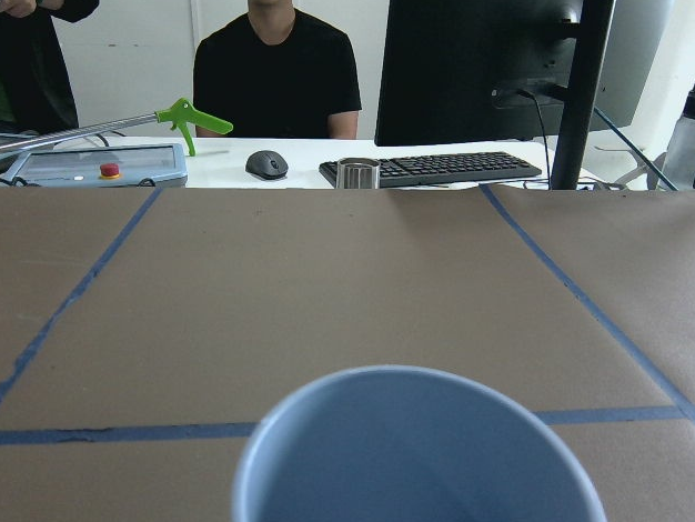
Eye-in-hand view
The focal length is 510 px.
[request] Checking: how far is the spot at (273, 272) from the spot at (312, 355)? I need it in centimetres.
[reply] 12.1
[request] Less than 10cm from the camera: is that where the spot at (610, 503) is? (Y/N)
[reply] N
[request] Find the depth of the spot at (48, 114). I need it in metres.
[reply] 1.502
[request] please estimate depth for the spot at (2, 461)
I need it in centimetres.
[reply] 25.2
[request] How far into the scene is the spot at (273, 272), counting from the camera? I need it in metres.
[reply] 0.438
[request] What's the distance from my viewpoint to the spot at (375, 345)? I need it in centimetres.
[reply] 35.0
